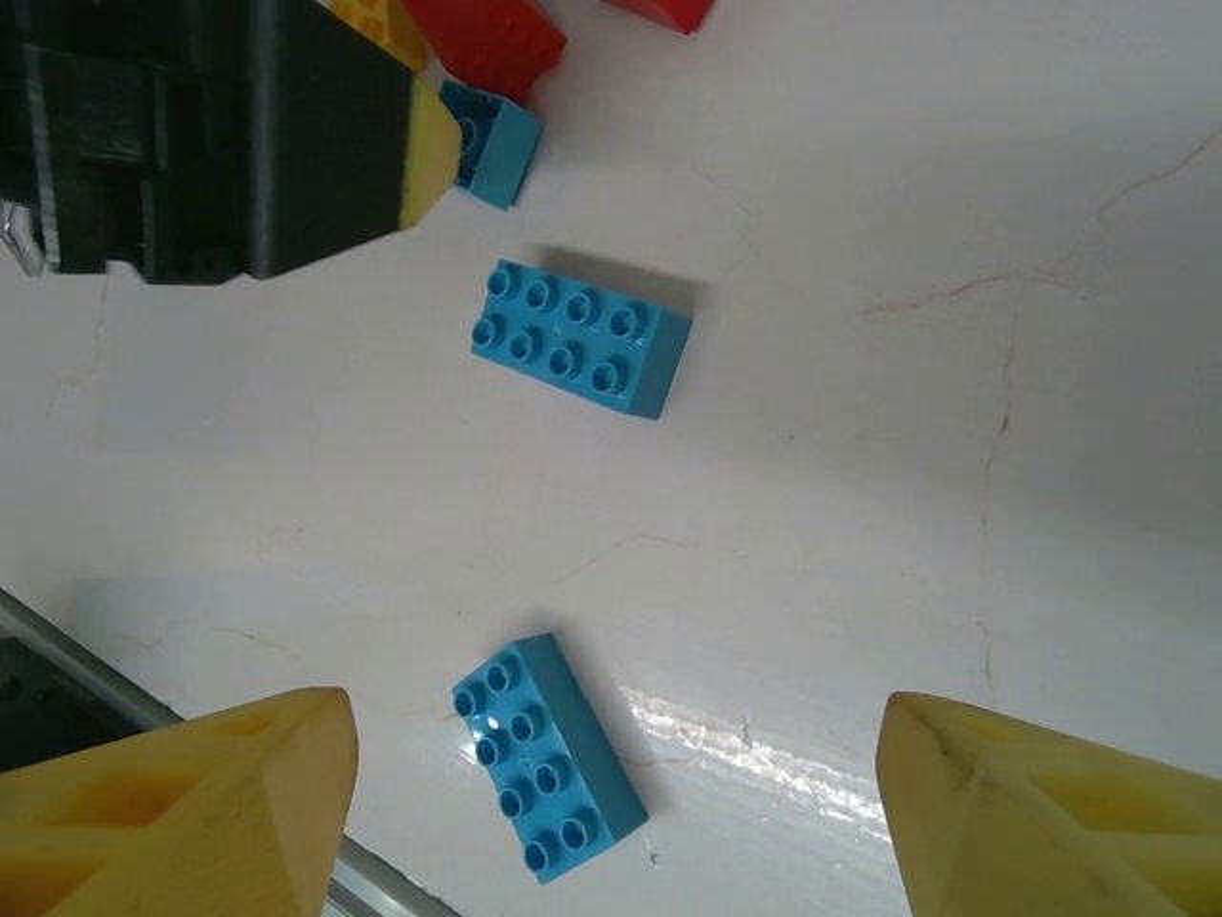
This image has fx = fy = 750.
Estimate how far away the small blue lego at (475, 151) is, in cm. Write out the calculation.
Actual size ~ 3.0 cm
Opposite edges: (462, 186), (498, 96)
Apparent size = sqrt((498 - 462)**2 + (186 - 96)**2) = 97 px
Distance from the camera = focal length * actual size / apparent size = 750 * 3.0 / 97 = 23.2 cm
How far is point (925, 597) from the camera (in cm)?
18.2
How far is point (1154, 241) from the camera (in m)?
0.161
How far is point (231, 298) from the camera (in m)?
0.352
